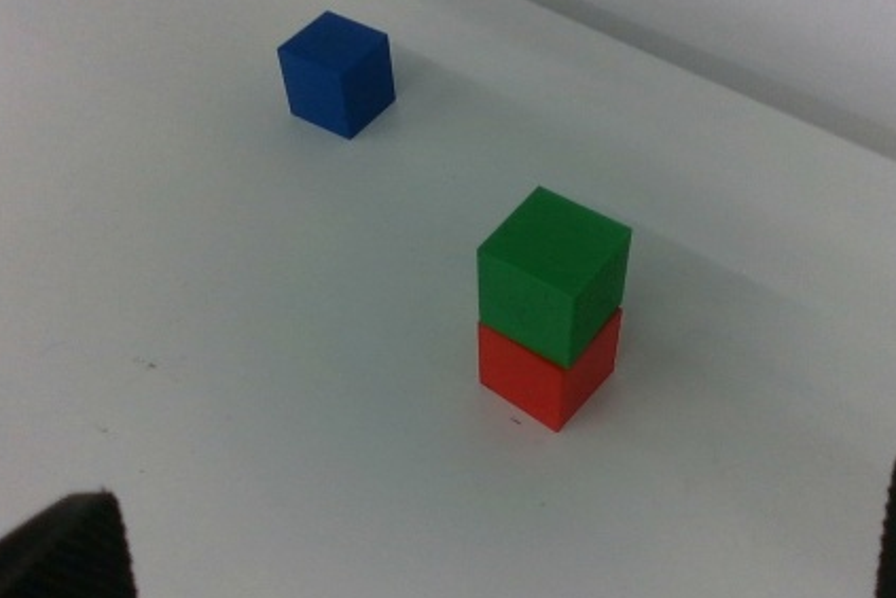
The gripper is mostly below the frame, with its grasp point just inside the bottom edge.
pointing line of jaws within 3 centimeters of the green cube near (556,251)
no
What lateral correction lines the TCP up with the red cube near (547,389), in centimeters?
right 2.8 centimeters
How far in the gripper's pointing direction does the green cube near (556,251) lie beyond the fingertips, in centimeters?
28.3 centimeters
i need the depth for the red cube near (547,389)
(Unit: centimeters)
44.0 centimeters
